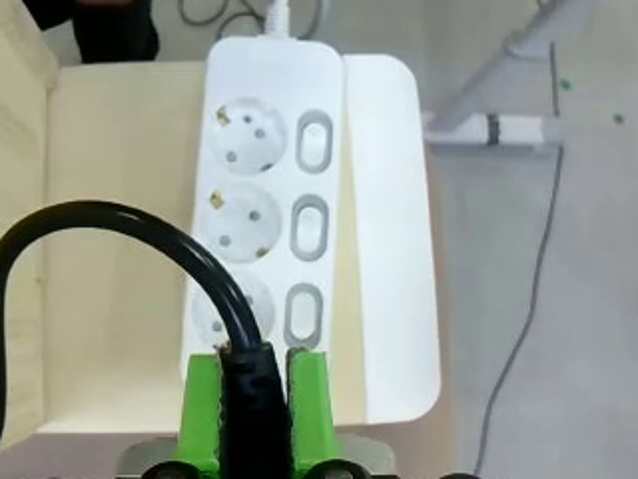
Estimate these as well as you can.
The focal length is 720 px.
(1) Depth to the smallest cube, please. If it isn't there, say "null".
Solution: null
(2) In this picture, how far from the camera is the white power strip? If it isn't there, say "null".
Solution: 0.334 m.
